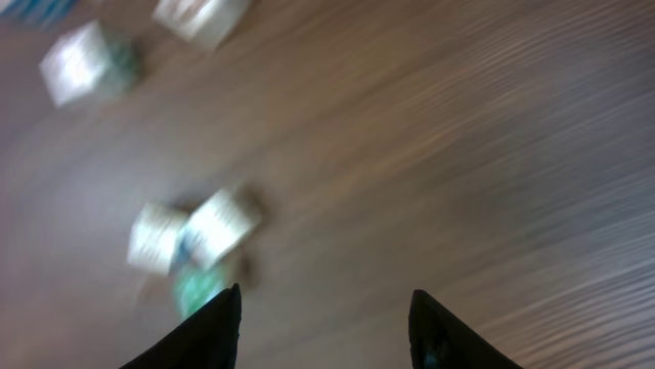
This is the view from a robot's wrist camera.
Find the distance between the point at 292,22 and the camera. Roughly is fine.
8 inches.
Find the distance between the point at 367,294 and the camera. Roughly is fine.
9 inches.
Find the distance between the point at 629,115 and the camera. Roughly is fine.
8 inches.
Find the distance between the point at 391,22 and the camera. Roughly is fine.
8 inches.
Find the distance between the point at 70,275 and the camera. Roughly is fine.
10 inches.
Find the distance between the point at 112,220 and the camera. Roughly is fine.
10 inches.
